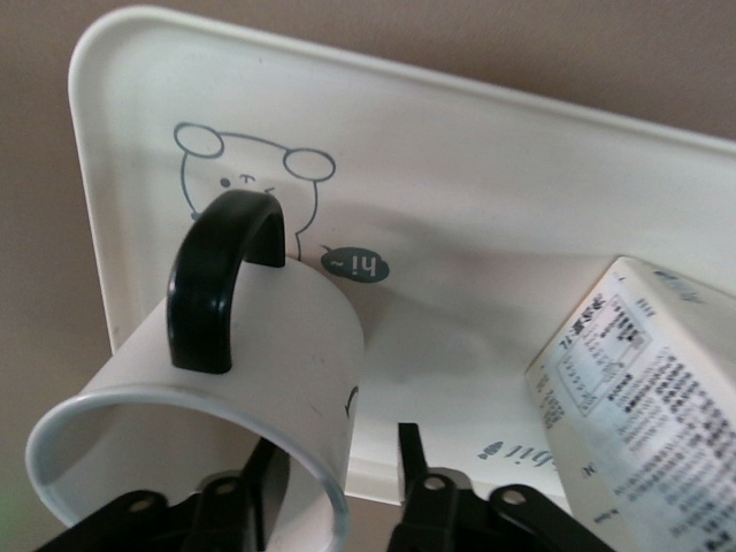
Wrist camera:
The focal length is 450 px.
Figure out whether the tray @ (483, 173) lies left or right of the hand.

Relative to the end effector, the tray falls on the right.

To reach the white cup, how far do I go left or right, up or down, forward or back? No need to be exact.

Getting the fingertips onto the white cup requires moving 0.02 m left, 0.05 m up and 0.03 m back.

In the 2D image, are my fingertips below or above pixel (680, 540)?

In the 2D image, the fingertips are above pixel (680, 540).

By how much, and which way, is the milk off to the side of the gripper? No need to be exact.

Lining my fingers up with the milk takes a sideways move of 0.10 m right.

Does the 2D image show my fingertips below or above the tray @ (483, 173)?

The fingertips appear below the tray @ (483, 173) in the 2D image.

